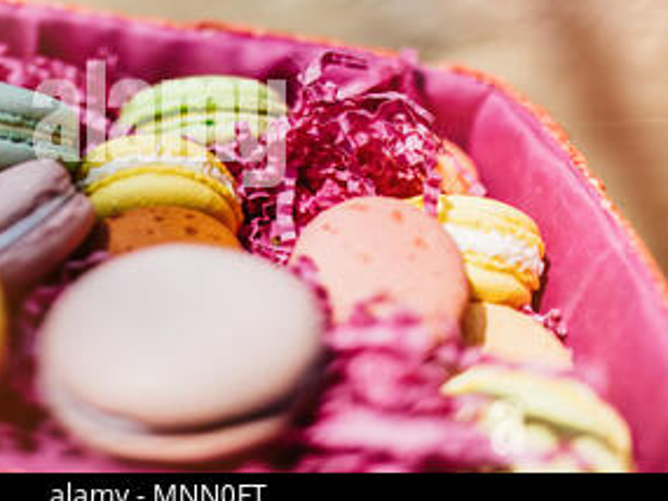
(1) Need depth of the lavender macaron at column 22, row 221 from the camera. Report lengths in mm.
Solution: Approximately 295 mm.
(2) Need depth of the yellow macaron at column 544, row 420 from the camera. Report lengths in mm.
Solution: Approximately 285 mm.
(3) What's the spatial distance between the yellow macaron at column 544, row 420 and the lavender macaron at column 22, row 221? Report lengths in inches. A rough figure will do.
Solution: roughly 5 in
